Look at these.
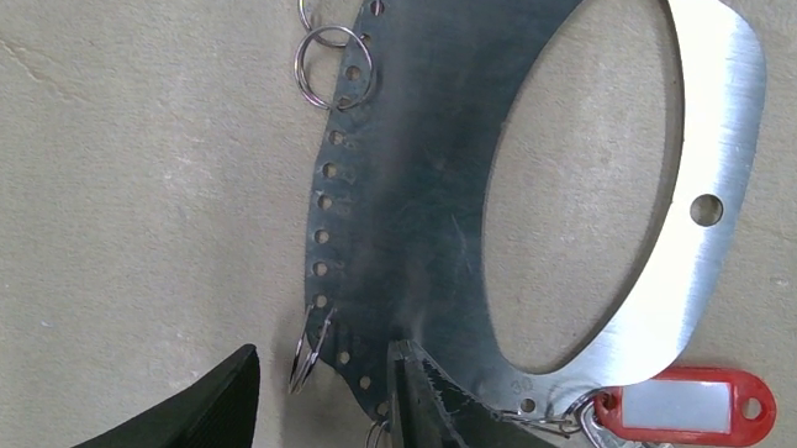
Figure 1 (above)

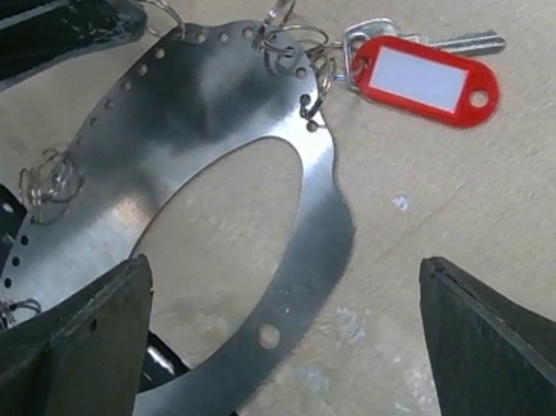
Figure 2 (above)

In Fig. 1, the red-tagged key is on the right.
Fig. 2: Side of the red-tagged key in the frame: right.
